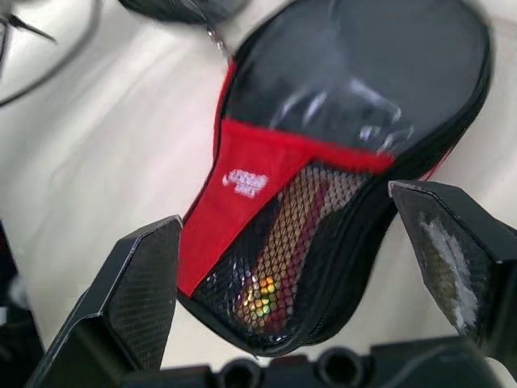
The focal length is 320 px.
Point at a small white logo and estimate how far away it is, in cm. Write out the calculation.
Pixel: (243, 180)
Edges: (242, 194), (247, 171)
Span in the image = sqrt((247 - 242)^2 + (194 - 171)^2) = 24 px
Actual span: about 1.3 cm
Depth = focal length * actual span / span in the image = 320 * 1.3 / 24 = 17.3 cm
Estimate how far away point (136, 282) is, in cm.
7.1
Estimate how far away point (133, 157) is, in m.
0.262
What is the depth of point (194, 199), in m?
0.216
